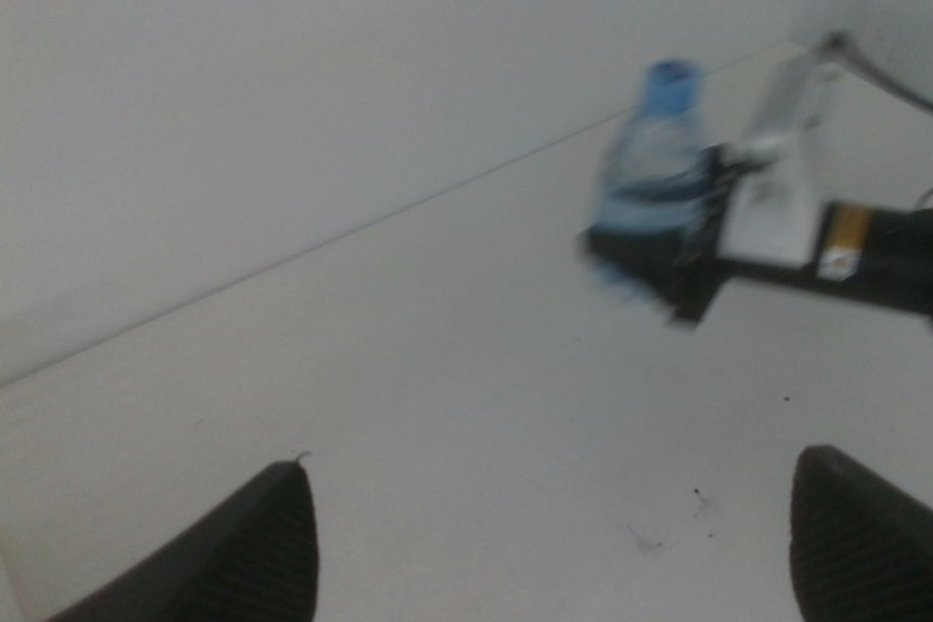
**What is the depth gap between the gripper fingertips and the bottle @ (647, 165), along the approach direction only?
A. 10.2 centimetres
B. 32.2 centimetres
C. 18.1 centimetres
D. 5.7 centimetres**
B. 32.2 centimetres

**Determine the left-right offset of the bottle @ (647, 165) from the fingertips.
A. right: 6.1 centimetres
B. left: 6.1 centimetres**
A. right: 6.1 centimetres

